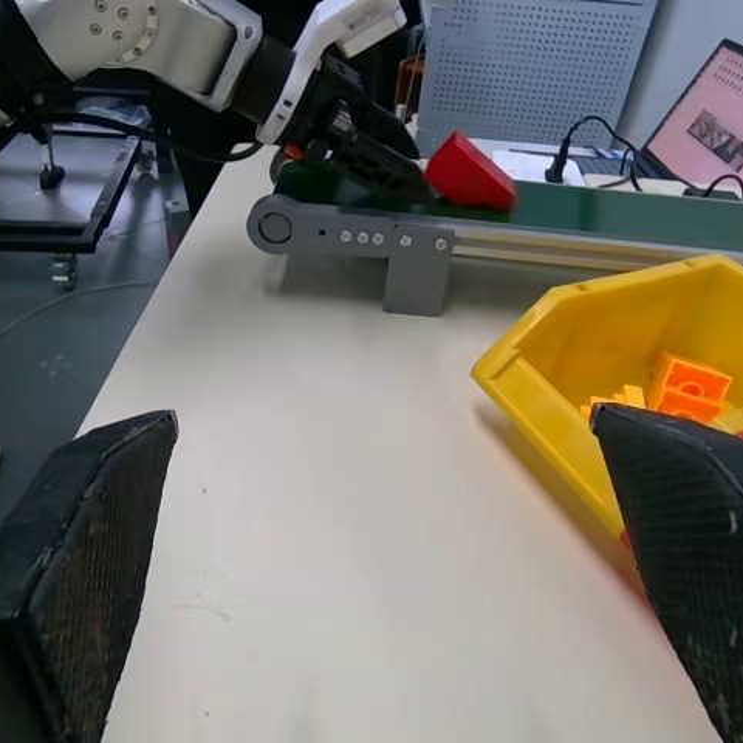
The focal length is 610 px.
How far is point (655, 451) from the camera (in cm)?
8.5
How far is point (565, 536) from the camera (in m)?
0.286
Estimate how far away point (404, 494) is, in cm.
30.1
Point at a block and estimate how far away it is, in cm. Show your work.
Position in the image: (462, 171)
Edges: (453, 203), (491, 160)
Span in pixels = sqrt((491 - 453)^2 + (203 - 160)^2) = 57 px
Physical span ≈ 3.6 cm
Distance = focal length * physical span / span in pixels = 610 * 3.6 / 57 = 38.5 cm
